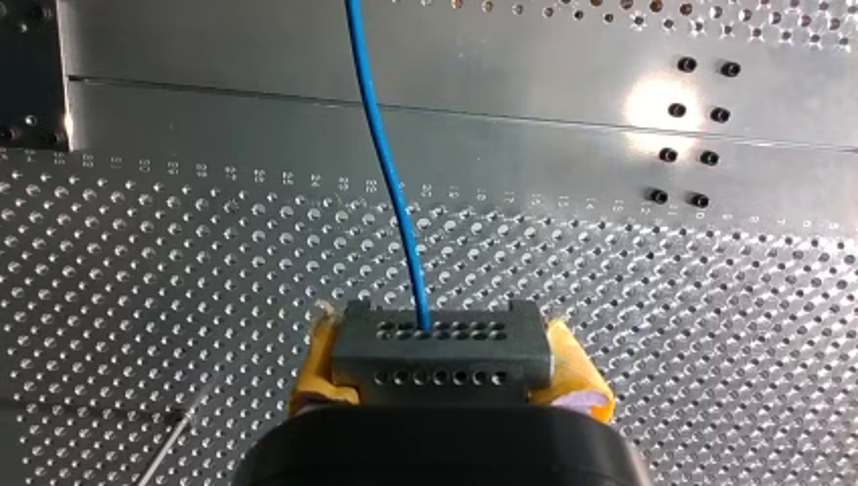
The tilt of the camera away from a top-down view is 17 degrees.
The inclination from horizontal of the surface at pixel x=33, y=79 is 1 degree.
